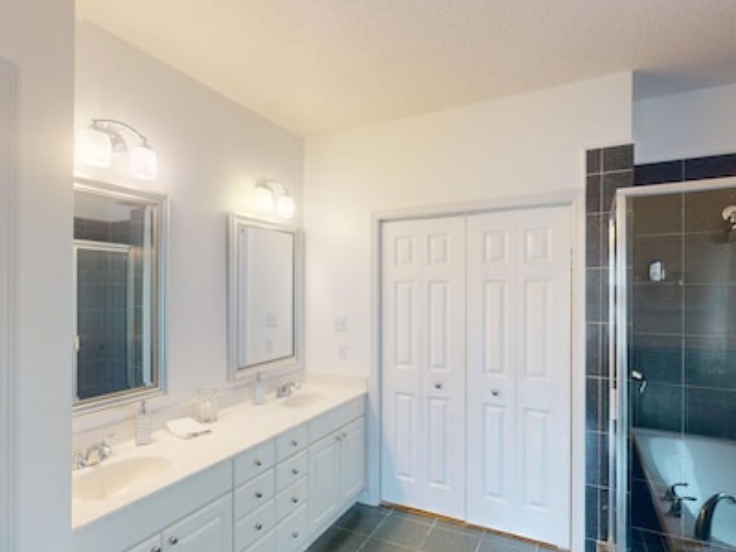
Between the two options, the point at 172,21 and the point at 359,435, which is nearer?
the point at 172,21

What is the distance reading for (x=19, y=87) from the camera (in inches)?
42.0

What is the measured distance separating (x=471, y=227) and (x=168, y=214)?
1.77 metres

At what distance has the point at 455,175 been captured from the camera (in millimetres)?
2816

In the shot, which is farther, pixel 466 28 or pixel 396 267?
pixel 396 267

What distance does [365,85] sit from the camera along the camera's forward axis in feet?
8.10

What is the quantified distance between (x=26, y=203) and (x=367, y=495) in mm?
2684

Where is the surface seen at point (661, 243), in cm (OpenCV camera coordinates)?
(148, -16, 236)

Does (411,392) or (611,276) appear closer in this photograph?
(611,276)

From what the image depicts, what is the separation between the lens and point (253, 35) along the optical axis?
6.41ft

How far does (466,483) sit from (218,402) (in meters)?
1.63

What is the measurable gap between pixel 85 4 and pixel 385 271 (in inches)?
82.3

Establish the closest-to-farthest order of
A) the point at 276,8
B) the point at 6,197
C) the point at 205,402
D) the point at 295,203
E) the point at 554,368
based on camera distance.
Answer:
the point at 6,197, the point at 276,8, the point at 205,402, the point at 554,368, the point at 295,203

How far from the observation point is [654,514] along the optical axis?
2258 millimetres

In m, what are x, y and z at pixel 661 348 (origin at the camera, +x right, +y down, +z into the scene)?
(1.55, 0.39, 2.44)

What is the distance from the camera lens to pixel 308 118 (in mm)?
2890

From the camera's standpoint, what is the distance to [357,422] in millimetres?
2864

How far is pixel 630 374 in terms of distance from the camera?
231 cm

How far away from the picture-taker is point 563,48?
2.16 meters

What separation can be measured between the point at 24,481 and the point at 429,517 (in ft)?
7.91

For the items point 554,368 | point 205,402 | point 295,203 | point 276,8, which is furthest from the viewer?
point 295,203

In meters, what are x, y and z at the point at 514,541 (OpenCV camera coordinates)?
(0.84, 1.56, 2.57)

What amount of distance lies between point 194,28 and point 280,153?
1.13 metres
